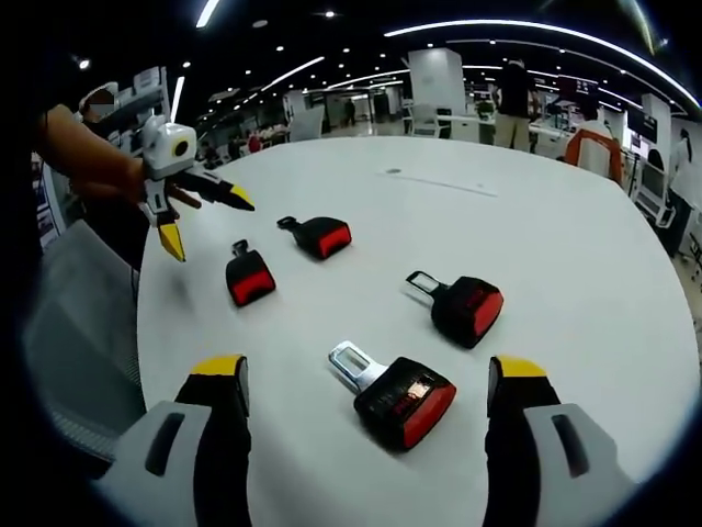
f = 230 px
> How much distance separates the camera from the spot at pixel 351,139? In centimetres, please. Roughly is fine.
117
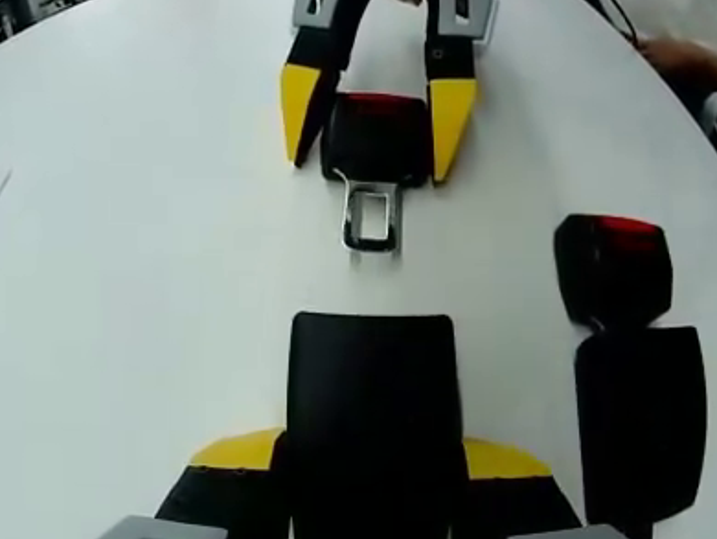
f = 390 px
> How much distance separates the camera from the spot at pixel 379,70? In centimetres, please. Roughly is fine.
24
